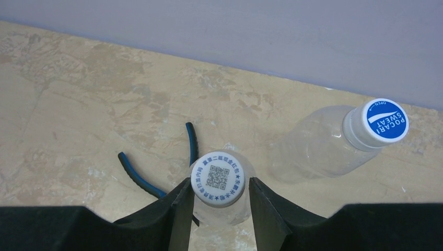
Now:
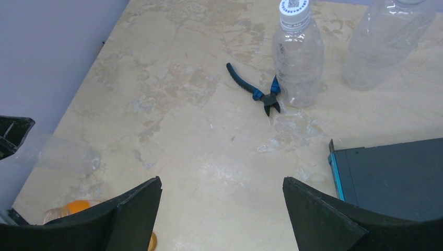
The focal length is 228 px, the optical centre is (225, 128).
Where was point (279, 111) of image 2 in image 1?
[198, 224]
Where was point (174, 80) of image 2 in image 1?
[35, 179]
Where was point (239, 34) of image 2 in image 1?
[134, 107]
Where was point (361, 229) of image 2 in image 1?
on the gripper
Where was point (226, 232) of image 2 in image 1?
out of view
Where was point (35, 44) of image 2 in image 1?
out of view
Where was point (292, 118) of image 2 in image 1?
[215, 230]
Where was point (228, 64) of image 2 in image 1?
[121, 155]
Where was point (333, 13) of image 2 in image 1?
[248, 85]
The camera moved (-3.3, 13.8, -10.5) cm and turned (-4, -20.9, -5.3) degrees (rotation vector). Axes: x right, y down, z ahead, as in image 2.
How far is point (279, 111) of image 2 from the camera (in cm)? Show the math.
In image 1: (198, 224)
Lens distortion: small
With the camera's turn undone = (198, 224) rotated by (4, 20.9, 5.3) degrees = (274, 208)
Shift in y = 208 - 111 = 97 px
Pixels from centre = 208 - 128 = 80 px
Depth = (focal length × move down - pixels from centre × move ahead) / shift = (228 × 13.8 - 80 × (-10.5)) / 97 = (3146.4 - (-840)) / 97 = 3986.4 / 97 = 41.1 cm
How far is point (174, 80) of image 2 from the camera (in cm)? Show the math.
In image 1: (35, 179)
Lens distortion: small
With the camera's turn undone = (35, 179) rotated by (4, 20.9, 5.3) degrees = (146, 144)
Shift in y = 144 - 80 = 64 px
Pixels from centre = 144 - 128 = 16 px
Depth = (focal length × move down - pixels from centre × move ahead) / shift = (228 × 13.8 - 16 × (-10.5)) / 64 = (3146.4 - (-168)) / 64 = 3314.4 / 64 = 51.8 cm
